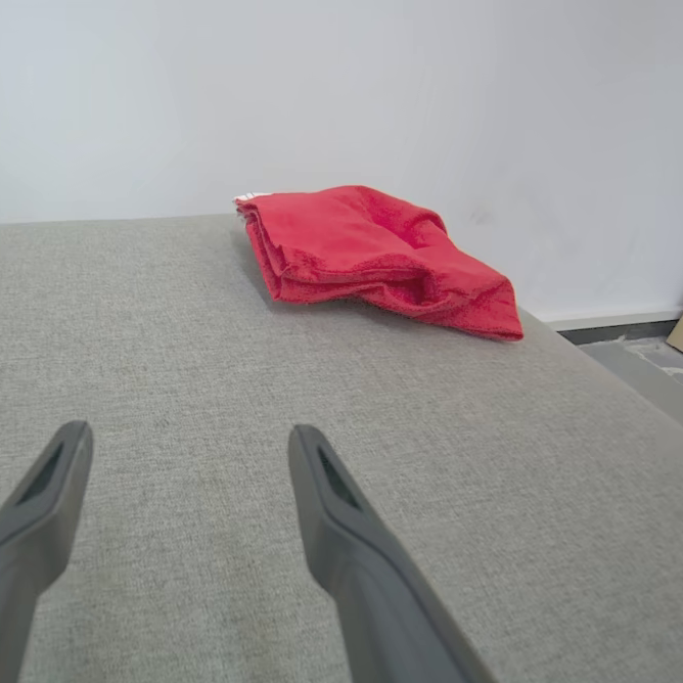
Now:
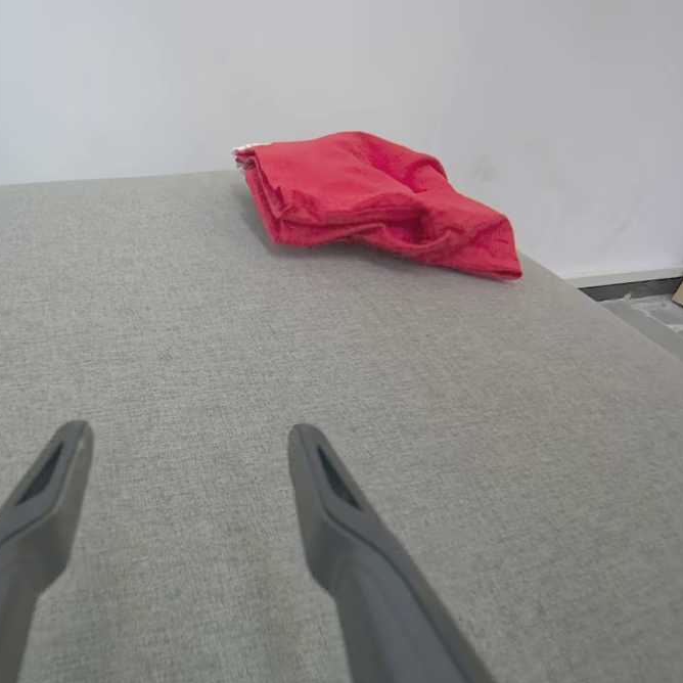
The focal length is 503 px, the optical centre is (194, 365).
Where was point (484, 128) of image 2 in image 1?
[480, 173]
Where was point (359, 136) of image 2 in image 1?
[360, 190]
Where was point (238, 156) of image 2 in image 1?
[239, 207]
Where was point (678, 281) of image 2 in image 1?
[672, 324]
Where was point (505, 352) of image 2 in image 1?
[508, 421]
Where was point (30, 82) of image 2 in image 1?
[33, 120]
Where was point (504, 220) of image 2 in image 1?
[505, 281]
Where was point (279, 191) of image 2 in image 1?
[281, 250]
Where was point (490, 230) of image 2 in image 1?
[491, 292]
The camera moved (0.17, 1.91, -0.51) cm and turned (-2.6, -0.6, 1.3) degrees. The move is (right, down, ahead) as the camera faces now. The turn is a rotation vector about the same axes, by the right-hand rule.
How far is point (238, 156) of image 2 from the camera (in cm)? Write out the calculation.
In image 1: (239, 207)
Lens distortion: small
Without the rotation = (239, 207) rotated by (2.6, 0.6, -1.3) degrees = (241, 180)
Disparity in y = 180 - 156 = 24 px
Pixels from centre = 180 - 365 = -185 px
Depth = (focal length * move down - pixels from centre * move ahead) / disparity = (503 * 1.91 - (-185) * (-0.51)) / 24 = (960.73 - 94.35) / 24 = 866.38 / 24 = 36.1 cm
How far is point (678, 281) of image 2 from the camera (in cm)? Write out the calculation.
In image 1: (672, 324)
Lens distortion: too large to triangulate
Estimated depth ~ 95.5 cm
